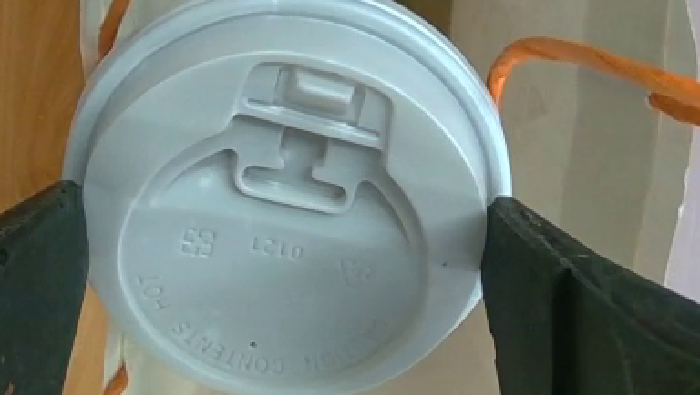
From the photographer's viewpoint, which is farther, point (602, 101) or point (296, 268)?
point (602, 101)

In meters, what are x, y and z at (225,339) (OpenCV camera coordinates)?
(-0.024, 0.027, 0.153)

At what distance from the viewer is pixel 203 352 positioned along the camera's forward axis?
15.4cm

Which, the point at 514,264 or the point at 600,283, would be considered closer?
the point at 600,283

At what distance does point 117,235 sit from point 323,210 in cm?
3.8

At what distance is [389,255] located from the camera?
144mm

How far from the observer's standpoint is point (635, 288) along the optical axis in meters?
0.097

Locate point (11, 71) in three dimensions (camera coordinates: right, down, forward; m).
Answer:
(-0.150, -0.055, 0.334)

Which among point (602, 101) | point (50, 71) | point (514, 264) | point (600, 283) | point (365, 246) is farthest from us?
point (50, 71)

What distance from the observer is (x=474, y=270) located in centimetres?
14.5

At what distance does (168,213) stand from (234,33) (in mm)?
35

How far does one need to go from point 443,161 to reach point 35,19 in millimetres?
266

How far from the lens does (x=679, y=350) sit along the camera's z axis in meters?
0.076

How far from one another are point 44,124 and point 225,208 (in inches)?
9.59

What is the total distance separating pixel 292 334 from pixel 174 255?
0.090ft

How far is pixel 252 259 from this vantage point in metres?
0.144

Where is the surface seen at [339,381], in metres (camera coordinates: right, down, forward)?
(-0.002, 0.035, 0.157)

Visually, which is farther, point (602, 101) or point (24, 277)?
point (602, 101)

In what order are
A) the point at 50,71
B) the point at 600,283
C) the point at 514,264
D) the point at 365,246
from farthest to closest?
1. the point at 50,71
2. the point at 365,246
3. the point at 514,264
4. the point at 600,283

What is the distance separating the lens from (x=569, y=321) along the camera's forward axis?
0.098 meters

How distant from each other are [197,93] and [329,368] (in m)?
0.061

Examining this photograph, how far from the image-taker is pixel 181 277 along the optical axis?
0.146 meters

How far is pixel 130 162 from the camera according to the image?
0.134 m
